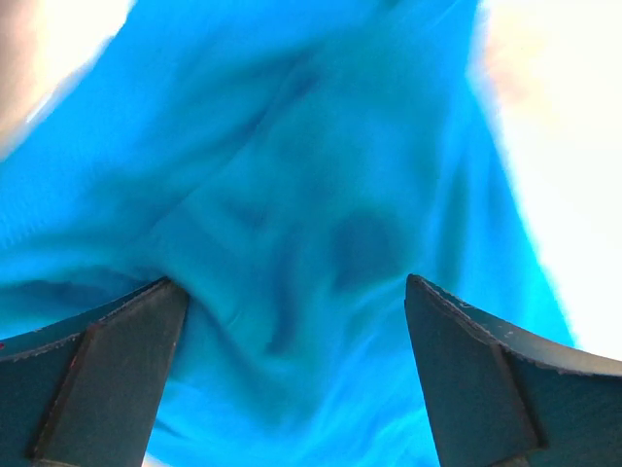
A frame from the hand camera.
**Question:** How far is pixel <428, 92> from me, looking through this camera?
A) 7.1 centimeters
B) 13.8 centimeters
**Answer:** B)

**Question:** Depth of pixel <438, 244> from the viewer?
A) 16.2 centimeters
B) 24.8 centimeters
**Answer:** A)

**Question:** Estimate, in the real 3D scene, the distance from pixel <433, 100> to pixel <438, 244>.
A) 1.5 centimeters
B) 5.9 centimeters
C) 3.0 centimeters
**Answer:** B)

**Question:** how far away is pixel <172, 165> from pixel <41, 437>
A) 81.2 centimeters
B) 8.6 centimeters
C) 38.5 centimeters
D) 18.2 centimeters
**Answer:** B)

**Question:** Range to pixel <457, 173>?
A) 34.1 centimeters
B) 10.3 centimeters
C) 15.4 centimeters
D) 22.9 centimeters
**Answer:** C)

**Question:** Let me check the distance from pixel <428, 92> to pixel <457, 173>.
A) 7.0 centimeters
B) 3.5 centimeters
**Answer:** B)

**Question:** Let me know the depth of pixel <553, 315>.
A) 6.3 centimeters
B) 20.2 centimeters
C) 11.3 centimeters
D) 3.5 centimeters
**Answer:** B)

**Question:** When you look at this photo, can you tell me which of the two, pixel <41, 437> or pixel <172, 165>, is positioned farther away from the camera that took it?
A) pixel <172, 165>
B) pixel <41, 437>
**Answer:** A)

